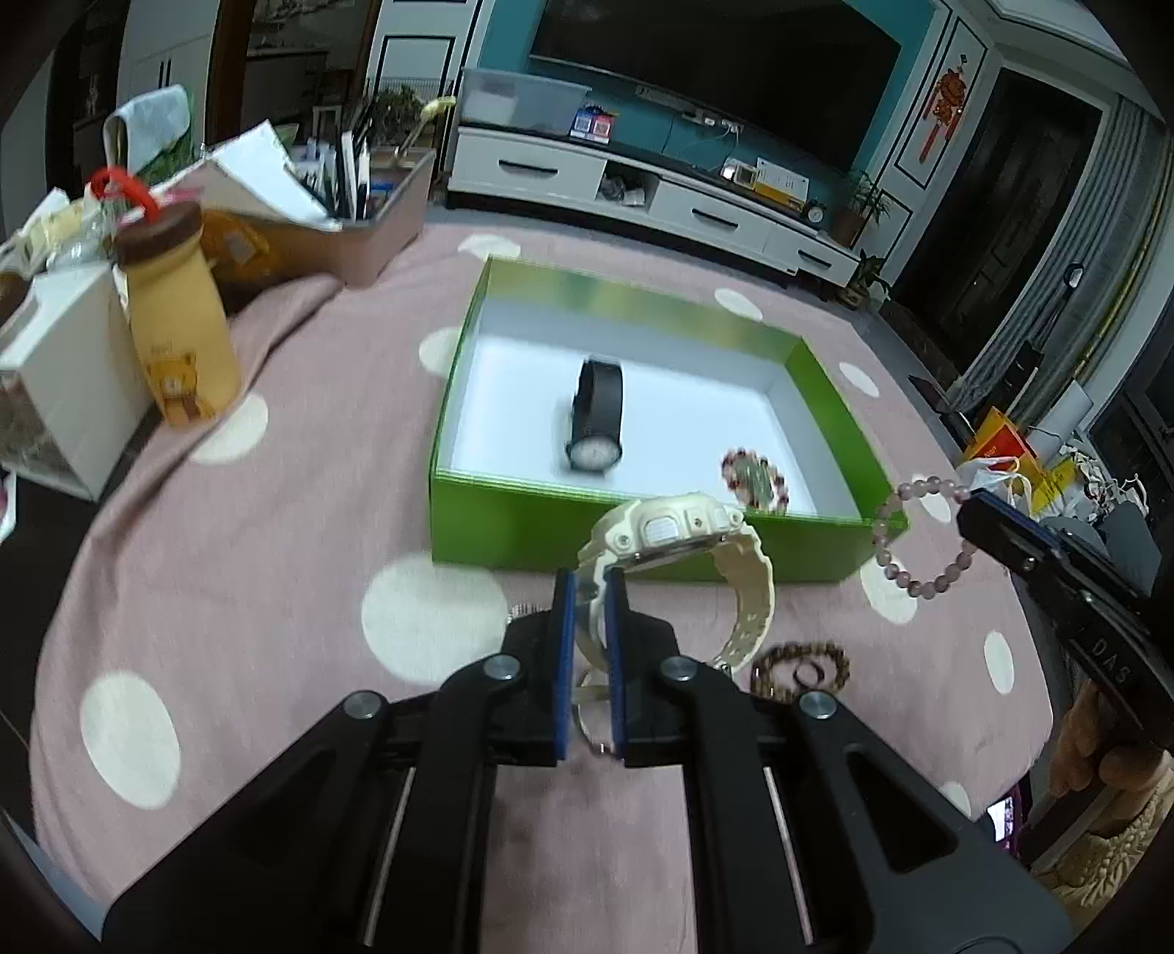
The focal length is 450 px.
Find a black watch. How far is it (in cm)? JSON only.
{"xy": [593, 448], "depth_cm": 26.3}
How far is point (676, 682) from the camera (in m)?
0.075
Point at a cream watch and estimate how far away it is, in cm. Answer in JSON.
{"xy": [642, 534], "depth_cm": 11.6}
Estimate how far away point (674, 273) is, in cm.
54.8
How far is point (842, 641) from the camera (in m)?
0.251
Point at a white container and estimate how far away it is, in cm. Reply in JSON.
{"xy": [499, 97], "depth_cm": 126.0}
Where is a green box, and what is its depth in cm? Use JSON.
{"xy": [491, 518], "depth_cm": 18.7}
